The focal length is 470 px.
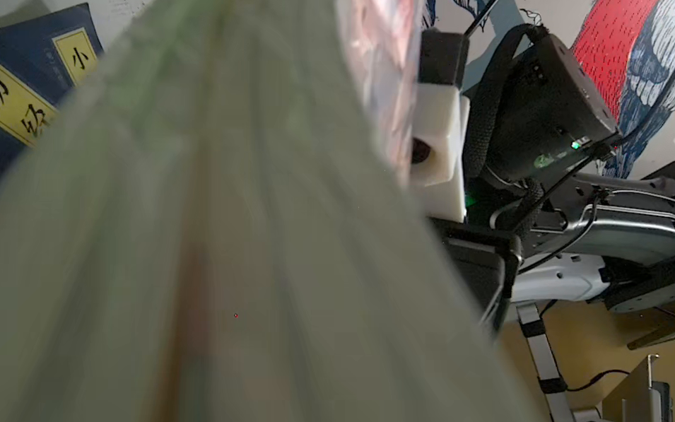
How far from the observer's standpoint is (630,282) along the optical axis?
19.41 inches

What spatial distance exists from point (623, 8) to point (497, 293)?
0.608 meters

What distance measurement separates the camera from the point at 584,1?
2.235 feet

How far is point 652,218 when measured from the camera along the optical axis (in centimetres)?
44.8

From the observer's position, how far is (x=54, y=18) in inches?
11.39

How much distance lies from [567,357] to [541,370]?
5.9 cm

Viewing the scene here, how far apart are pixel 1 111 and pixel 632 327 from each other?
0.984 metres

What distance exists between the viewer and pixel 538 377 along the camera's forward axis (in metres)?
0.886

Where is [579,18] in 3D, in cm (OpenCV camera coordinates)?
(30.1, -23.3, 69.1)

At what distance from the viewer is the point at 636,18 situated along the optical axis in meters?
0.689

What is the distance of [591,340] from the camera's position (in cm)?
91.8

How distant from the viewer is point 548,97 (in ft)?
0.870

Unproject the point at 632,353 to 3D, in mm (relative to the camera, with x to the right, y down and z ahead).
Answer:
(472, 220, 915)

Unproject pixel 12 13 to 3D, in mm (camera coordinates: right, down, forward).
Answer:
(-214, -122, 277)

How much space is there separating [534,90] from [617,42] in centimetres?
52.2

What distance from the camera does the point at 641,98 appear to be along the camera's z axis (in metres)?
0.738
